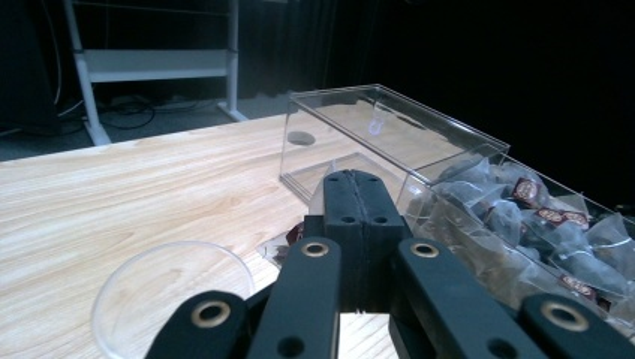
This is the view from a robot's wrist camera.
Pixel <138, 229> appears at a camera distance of 11.9 inches.
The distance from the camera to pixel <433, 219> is 10.6 inches.
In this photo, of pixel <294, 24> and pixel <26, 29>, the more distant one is pixel <294, 24>.
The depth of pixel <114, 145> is 16.0 inches.
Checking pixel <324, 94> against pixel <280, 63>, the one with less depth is pixel <324, 94>.
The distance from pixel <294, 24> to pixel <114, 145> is 79.7 inches.
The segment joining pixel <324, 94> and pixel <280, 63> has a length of 79.5 inches.
